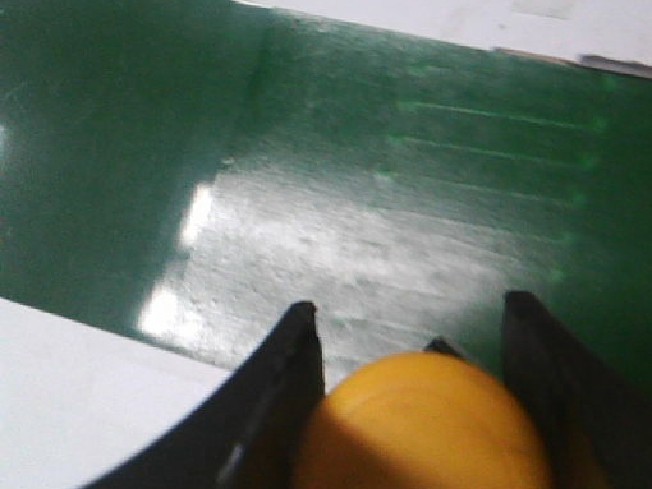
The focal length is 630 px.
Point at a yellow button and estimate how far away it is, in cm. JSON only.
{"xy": [418, 423], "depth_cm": 8.9}
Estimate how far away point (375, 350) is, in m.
0.23
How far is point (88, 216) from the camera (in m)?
0.26
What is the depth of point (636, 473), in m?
0.06
